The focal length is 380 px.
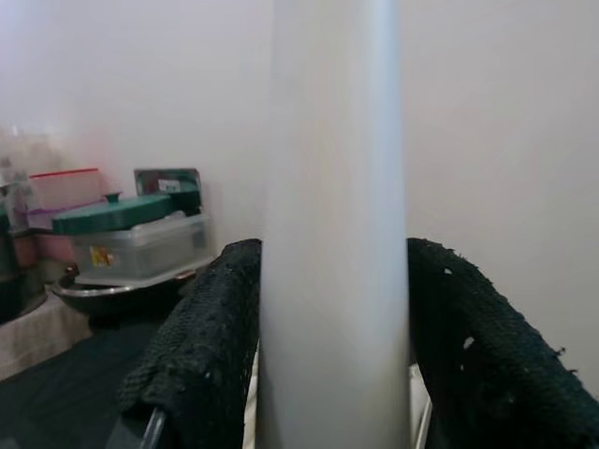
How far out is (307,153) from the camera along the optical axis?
3.02 inches

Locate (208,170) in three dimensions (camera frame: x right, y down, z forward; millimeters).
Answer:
(-232, -143, 930)

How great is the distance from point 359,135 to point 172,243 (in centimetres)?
87.9

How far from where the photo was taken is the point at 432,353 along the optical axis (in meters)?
0.074

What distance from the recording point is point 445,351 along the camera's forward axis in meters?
0.070

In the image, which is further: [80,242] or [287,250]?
[80,242]

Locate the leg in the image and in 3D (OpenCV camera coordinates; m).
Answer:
(332, 234), at (0.006, 0.001, 0.074)

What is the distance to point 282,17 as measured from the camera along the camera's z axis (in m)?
0.084

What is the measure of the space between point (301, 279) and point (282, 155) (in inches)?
1.04

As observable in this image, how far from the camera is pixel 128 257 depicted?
0.838m

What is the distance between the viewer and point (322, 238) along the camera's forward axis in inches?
2.92

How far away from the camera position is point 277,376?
2.96 inches

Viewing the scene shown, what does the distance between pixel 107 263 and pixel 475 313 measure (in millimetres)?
934

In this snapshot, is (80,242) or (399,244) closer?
(399,244)

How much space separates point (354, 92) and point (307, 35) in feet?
0.053

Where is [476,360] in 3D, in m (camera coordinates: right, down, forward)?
(0.028, 0.021, 0.061)

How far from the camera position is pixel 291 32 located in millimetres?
81

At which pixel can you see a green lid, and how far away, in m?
(112,214), 0.818 m
